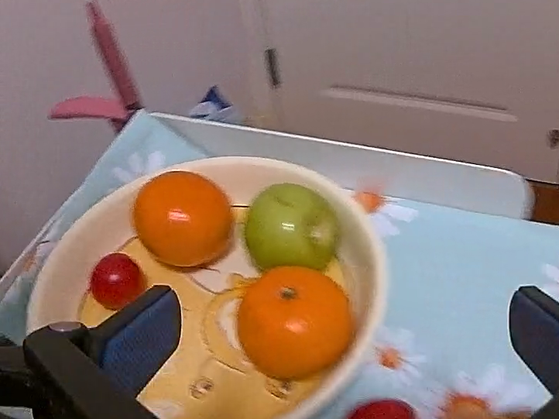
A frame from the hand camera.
From this vantage point, how far off is the orange near (296, 322)? 10.1 inches
What does the orange near (296, 322) measure across? 2.2 inches
Estimate depth: the green apple near (292, 224). 11.8 inches
